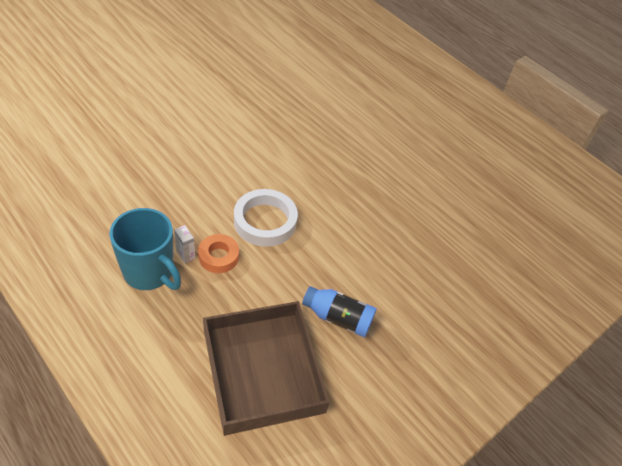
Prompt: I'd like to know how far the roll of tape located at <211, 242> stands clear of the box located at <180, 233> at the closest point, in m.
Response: 0.005

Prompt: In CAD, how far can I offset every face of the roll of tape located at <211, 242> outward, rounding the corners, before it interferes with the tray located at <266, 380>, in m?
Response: 0.094

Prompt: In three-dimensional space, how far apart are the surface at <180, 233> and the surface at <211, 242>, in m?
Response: 0.057

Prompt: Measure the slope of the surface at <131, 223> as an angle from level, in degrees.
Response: 87

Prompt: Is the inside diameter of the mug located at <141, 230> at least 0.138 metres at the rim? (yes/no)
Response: no

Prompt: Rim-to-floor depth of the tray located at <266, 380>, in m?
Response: 0.031

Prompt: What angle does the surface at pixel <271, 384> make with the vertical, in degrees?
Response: 90

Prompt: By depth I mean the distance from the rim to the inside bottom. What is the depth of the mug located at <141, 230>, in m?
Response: 0.091

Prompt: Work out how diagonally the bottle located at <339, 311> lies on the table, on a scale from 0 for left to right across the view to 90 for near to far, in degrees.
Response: 24

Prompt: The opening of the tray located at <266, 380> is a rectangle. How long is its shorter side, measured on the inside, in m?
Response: 0.131

